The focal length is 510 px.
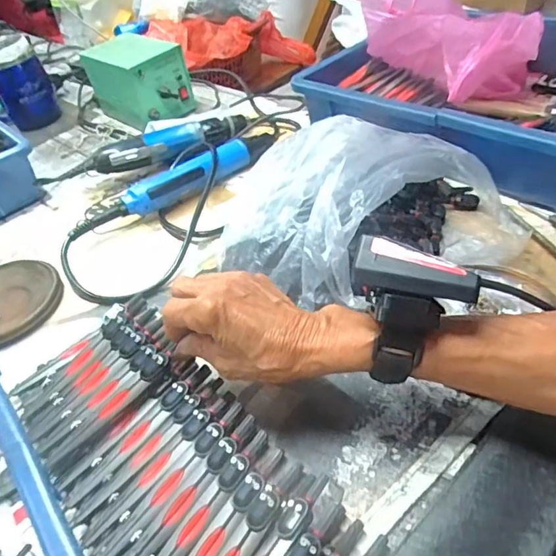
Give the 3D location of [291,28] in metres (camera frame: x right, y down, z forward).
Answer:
(0.040, -0.765, 1.576)

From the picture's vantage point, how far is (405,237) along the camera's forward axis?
467 millimetres

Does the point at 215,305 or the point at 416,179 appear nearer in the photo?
the point at 215,305

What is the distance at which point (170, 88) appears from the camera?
75.1 cm

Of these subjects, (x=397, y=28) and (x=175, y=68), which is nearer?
(x=397, y=28)

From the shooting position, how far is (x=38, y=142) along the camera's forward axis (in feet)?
2.730

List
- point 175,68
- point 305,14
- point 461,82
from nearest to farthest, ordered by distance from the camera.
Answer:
1. point 461,82
2. point 175,68
3. point 305,14

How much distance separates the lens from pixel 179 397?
0.363 metres

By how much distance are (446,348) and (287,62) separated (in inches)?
39.58

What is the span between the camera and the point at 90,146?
76.5 centimetres

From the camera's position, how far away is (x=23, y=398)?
1.341 ft

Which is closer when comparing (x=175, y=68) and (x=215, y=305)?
(x=215, y=305)

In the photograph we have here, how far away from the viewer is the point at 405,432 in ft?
1.132

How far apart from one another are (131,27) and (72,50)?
0.849ft

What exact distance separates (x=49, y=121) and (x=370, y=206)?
0.658 metres

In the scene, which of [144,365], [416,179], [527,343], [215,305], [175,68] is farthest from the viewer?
[175,68]

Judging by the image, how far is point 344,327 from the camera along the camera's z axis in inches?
12.60

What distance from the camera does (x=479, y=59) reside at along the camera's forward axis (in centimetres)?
52.5

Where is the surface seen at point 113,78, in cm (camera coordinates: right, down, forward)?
(-24.1, -29.4, 75.1)

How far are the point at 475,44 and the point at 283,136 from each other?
248mm

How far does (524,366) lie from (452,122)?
11.69 inches

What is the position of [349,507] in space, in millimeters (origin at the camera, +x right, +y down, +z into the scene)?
(44, 140, 315)

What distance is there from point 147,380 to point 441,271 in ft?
0.707
